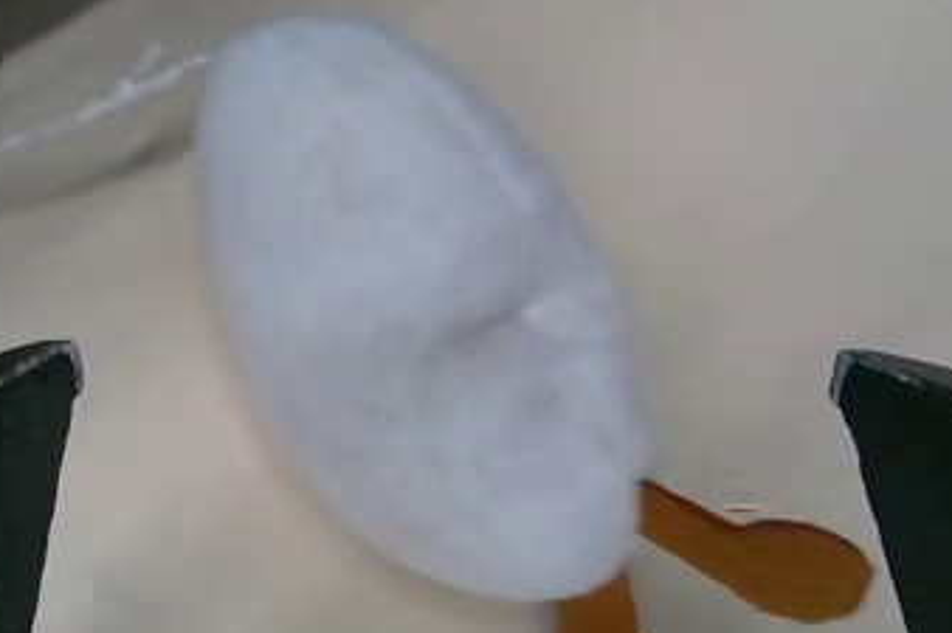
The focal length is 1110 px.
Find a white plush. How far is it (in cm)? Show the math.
Position in the image: (421, 302)
Endpoints: (322, 505), (610, 271)
Span in the image = √((610 − 322)² + (505 − 271)²) = 371 px
Actual span ≈ 5.1 cm
Depth = focal length × actual span / span in the image = 1110 × 5.1 / 371 = 15.3 cm
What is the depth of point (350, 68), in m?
0.15
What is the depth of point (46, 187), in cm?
17.0
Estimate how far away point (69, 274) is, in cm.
16.7
